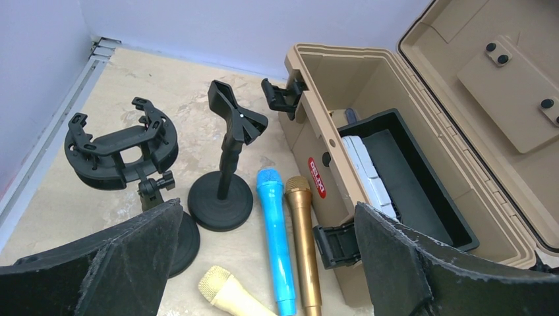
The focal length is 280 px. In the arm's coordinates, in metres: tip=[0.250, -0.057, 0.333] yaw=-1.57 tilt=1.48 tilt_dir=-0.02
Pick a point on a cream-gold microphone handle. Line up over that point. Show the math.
Cream-gold microphone handle: at (233, 299)
Spot straight below the gripper: (223, 302)
Error right in the picture ≈ 0.013 m
Error up in the picture ≈ 0.004 m
Picture right, in the arm's axes = (cos(yaw), sin(yaw)) = (cos(-1.57), sin(-1.57)) = (0.001, -1.000)
Picture up, in the arm's axes = (-sin(yaw), cos(yaw)) = (1.000, 0.001)
Move = error right × picture right + error up × picture up = 0.013 × (0.001, -1.000) + 0.004 × (1.000, 0.001) = (0.004, -0.013) m
Target = tip + move = (0.250, -0.057) + (0.004, -0.013) = (0.254, -0.070) m
Length of the move = √(0.004² + (-0.013)²) = 0.014 m
Lined up before moving (within 0.02 m)? 0.014 < 0.02, so yes
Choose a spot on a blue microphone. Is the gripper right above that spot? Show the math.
Blue microphone: at (268, 179)
Spot straight below the gripper: (223, 302)
Error right in the picture ≈ 0.053 m
Error up in the picture ≈ 0.193 m
Picture right, in the arm's axes = (cos(yaw), sin(yaw)) = (cos(-1.57), sin(-1.57)) = (0.001, -1.000)
Picture up, in the arm's axes = (-sin(yaw), cos(yaw)) = (1.000, 0.001)
Move = error right × picture right + error up × picture up = 0.053 × (0.001, -1.000) + 0.193 × (1.000, 0.001) = (0.193, -0.053) m
Target = tip + move = (0.250, -0.057) + (0.193, -0.053) = (0.443, -0.110) m
Length of the move = √(0.193² + (-0.053)²) = 0.200 m
Lined up (within 0.02 m)? 0.200 ≥ 0.02, so no
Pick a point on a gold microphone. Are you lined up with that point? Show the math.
Gold microphone: at (297, 189)
Spot straight below the gripper: (223, 302)
Error right in the picture ≈ 0.105 m
Error up in the picture ≈ 0.183 m
Picture right, in the arm's axes = (cos(yaw), sin(yaw)) = (cos(-1.57), sin(-1.57)) = (0.001, -1.000)
Picture up, in the arm's axes = (-sin(yaw), cos(yaw)) = (1.000, 0.001)
Move = error right × picture right + error up × picture up = 0.105 × (0.001, -1.000) + 0.183 × (1.000, 0.001) = (0.183, -0.105) m
Target = tip + move = (0.250, -0.057) + (0.183, -0.105) = (0.433, -0.162) m
Length of the move = √(0.183² + (-0.105)²) = 0.211 m
Lined up (within 0.02 m)? 0.211 ≥ 0.02, so no
